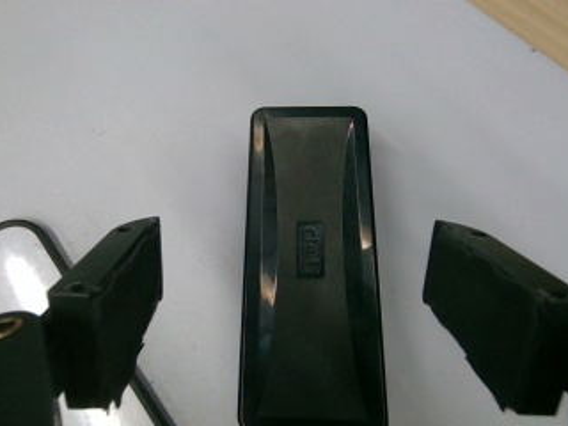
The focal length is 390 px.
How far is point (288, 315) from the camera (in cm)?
13.2
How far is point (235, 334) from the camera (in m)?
0.16
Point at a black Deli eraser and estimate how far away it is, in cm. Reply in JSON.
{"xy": [311, 350], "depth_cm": 12.7}
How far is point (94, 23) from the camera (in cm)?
22.6
